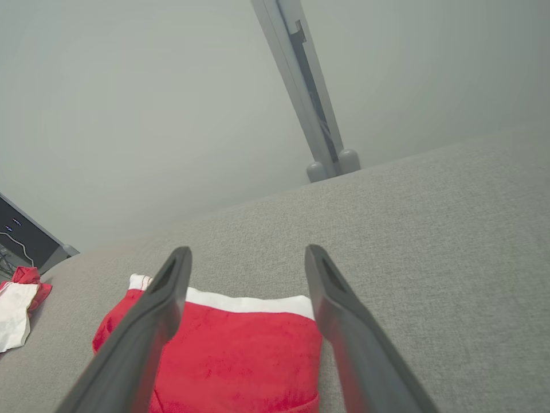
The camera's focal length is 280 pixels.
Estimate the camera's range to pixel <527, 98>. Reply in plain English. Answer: The camera is separated from pixel <527, 98> by 0.536 meters.
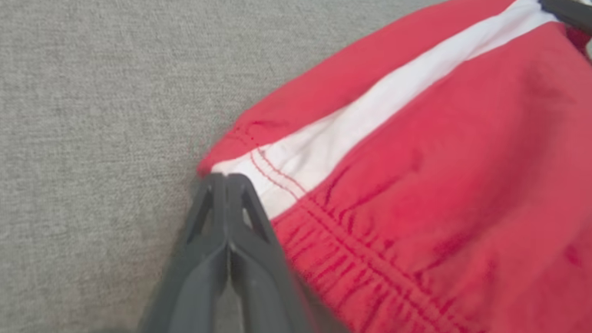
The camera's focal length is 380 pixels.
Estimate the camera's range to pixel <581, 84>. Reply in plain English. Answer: The camera is separated from pixel <581, 84> by 0.237 meters.
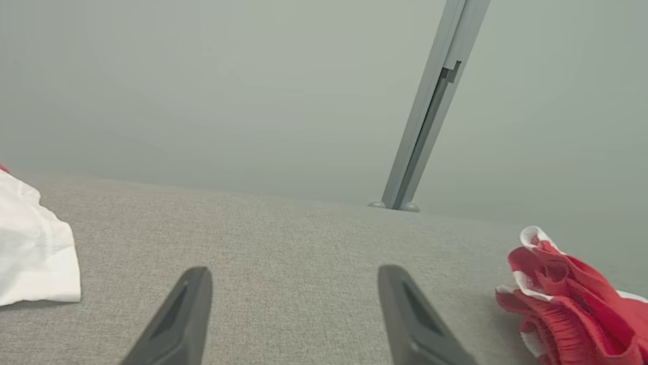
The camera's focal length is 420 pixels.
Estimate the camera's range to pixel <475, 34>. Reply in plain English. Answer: The camera is separated from pixel <475, 34> by 0.708 meters.
